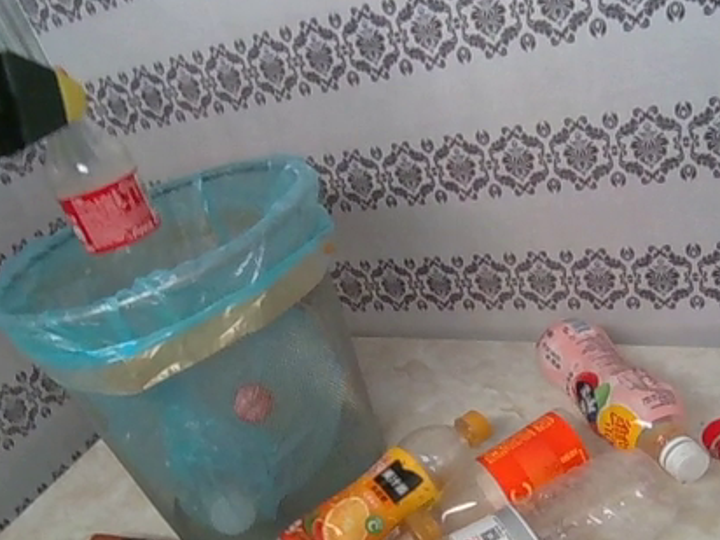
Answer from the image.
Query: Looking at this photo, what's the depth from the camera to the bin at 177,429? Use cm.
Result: 48.4 centimetres.
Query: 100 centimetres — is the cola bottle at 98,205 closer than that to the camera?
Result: Yes.
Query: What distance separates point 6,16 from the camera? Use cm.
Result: 85.0 centimetres.
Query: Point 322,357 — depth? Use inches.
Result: 21.3 inches.
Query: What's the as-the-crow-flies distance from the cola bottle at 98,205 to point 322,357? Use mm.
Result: 198 millimetres.
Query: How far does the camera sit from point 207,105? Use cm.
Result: 80.3 centimetres.
